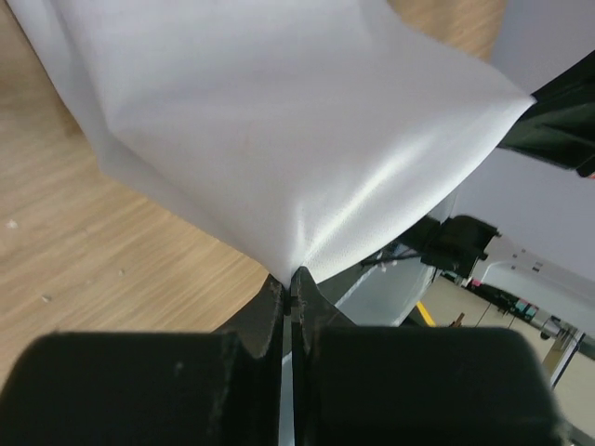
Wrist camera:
How far does the spot at (x=259, y=19) lie from the point of view of this shot (metres)?
About 0.195 meters
Let me know the depth of the spot at (x=461, y=296). In metres, please.
About 3.794 meters
I need to know which of the spot at (x=263, y=49) and the spot at (x=325, y=313) is farther from the camera.
The spot at (x=263, y=49)
